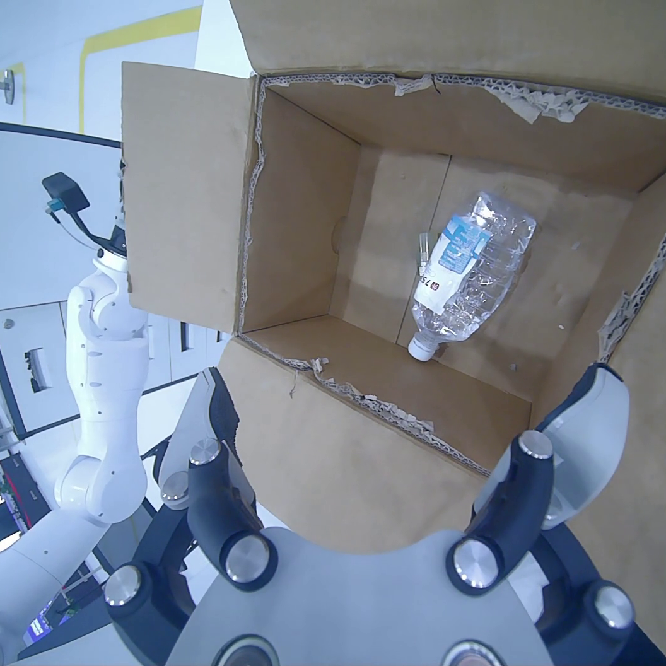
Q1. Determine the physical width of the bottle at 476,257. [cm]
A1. 8.5

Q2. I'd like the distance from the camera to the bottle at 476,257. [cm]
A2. 28.5

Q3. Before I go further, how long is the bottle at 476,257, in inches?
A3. 7.4

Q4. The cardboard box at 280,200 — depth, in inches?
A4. 11.8

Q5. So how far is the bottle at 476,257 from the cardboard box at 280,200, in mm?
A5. 203

